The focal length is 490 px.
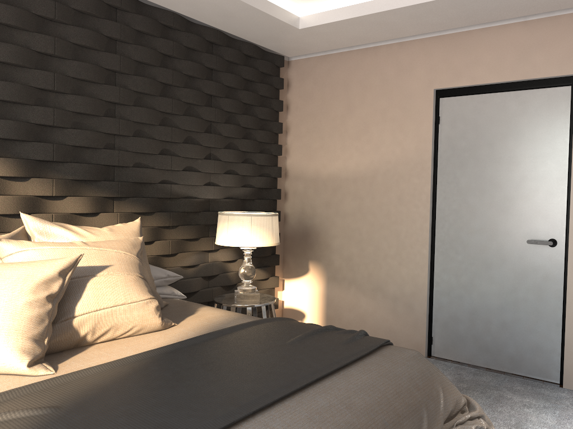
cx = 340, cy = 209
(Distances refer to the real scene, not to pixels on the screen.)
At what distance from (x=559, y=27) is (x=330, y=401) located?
2.93 meters

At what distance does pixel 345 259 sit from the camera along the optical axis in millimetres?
4271

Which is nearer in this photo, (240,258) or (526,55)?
(526,55)

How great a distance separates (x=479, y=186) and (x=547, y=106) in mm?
721

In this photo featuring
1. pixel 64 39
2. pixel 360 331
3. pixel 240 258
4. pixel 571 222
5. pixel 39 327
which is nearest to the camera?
pixel 39 327

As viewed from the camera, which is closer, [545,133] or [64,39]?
[64,39]

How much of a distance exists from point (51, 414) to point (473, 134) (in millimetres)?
3154

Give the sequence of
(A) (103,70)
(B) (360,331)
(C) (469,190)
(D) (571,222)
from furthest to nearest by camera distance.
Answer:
(C) (469,190) > (D) (571,222) > (A) (103,70) > (B) (360,331)

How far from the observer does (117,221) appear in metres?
3.12

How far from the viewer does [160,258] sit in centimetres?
345

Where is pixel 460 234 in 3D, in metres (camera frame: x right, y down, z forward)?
(0.91, 0.19, 3.75)

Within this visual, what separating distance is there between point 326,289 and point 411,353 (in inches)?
89.8

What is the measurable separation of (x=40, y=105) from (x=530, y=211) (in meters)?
3.15

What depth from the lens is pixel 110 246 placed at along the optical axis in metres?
2.19

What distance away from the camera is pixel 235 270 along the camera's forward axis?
405cm

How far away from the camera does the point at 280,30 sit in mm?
3766

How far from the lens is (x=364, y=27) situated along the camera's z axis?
364 cm

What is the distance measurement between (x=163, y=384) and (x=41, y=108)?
1954mm

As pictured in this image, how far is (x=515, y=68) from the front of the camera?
3.46m

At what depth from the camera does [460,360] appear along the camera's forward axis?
3.75 metres

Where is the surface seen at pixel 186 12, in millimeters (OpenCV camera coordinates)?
(-1078, -1382, 3436)

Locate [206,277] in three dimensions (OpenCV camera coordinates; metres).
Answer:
(-1.04, 0.53, 3.81)

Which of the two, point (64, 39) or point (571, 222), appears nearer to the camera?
point (64, 39)
